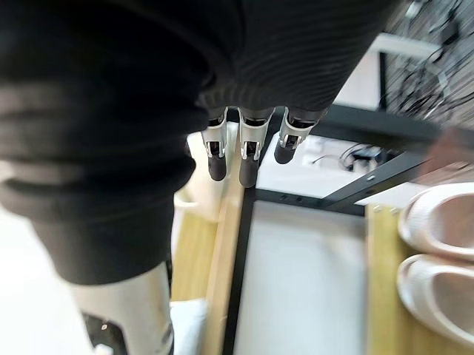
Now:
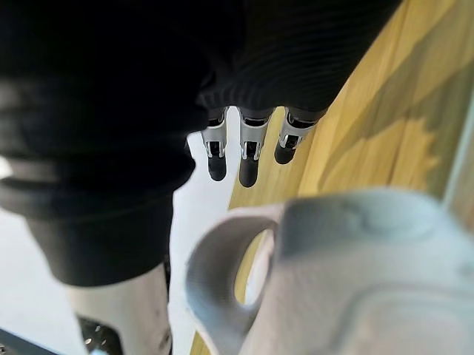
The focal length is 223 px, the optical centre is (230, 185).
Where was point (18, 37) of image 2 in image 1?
on the gripper
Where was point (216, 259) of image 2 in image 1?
hidden
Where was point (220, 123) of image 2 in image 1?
on the gripper
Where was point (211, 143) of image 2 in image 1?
on the gripper
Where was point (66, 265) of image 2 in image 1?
on the gripper
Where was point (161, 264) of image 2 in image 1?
on the gripper
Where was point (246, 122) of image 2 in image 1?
on the gripper
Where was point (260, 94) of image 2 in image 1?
on the gripper
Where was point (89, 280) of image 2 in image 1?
on the gripper
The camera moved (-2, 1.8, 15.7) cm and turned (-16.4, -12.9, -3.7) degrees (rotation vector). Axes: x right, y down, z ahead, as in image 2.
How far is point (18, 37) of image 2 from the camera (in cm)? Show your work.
Match in image 1: it moves with the camera, so can't triangulate
Depth by eye ≈ 3.0 cm
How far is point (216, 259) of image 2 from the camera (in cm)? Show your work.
Match in image 1: hidden, so can't triangulate
Depth by eye ≈ 11.9 cm
